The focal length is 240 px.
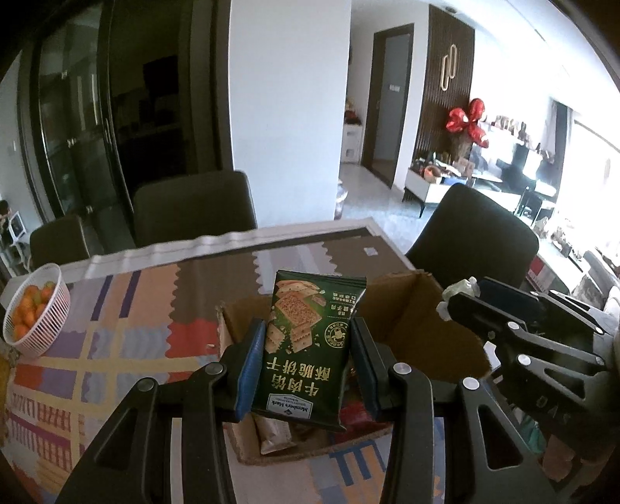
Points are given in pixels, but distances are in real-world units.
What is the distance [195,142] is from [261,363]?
58.09 inches

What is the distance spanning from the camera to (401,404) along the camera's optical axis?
0.200 feet

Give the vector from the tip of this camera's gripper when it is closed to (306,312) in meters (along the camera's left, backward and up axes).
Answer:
(0.000, 0.016, 0.011)

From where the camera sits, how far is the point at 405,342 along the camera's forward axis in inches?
12.03

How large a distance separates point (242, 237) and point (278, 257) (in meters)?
0.115

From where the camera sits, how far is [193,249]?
0.508 meters

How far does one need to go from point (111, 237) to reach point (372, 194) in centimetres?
255.3

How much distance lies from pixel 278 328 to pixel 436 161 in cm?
248.9

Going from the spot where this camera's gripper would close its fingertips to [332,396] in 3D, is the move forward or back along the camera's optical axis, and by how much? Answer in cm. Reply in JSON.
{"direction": "back", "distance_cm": 3.7}

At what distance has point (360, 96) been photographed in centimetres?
279.7

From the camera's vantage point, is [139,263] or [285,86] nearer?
[139,263]

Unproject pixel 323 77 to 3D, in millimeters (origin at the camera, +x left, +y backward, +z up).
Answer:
(-80, -923, 928)

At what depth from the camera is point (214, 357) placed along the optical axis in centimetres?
31.8

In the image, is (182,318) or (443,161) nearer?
(182,318)

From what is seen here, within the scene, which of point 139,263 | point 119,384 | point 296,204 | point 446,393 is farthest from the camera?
point 296,204

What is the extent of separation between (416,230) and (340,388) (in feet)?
7.148

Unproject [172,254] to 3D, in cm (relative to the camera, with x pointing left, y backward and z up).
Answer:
(31.3, -49.3, 2.2)

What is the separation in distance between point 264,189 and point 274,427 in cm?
122.3

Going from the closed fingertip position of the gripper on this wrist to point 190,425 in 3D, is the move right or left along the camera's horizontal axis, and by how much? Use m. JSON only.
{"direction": "left", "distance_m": 0.032}

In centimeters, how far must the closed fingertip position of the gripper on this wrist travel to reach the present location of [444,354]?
19.9

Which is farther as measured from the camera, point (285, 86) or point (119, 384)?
point (285, 86)

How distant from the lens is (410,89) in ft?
5.899

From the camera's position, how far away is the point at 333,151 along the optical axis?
3.995 feet

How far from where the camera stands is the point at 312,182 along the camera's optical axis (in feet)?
4.315

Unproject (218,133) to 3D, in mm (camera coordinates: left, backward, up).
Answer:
(447, -1010, 656)

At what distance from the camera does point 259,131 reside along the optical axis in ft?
3.452

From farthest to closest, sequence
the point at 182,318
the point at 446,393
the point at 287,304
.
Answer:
1. the point at 182,318
2. the point at 287,304
3. the point at 446,393
